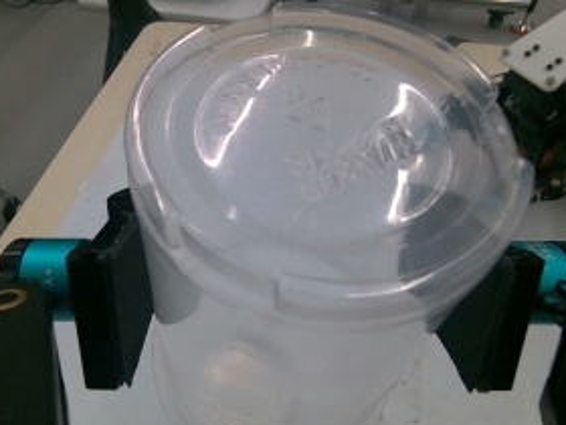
Tell me the distance from the viewpoint to the point at (47, 181). A rough figure will do. Write numbers in words. -> Fifty centimetres
Tell me the distance from the viewpoint to the point at (67, 205). A rough figure will do. Write numbers in words. -> Forty-eight centimetres
Tell me the distance from the viewpoint to the point at (27, 37). A rough figure will do. Write numbers in words. -> One hundred eighty centimetres
